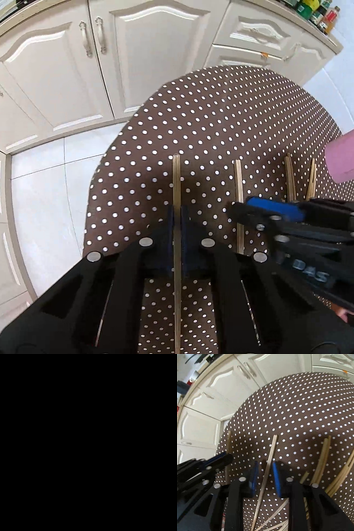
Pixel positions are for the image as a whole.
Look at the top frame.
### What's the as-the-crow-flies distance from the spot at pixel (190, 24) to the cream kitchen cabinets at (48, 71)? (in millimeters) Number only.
488

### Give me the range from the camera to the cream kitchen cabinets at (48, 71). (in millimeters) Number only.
349

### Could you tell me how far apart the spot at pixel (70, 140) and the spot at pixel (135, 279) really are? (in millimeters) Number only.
992

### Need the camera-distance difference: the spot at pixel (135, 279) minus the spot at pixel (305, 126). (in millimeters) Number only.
-155

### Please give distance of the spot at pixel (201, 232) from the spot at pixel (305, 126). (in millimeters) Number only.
260

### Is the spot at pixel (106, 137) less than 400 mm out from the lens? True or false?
False

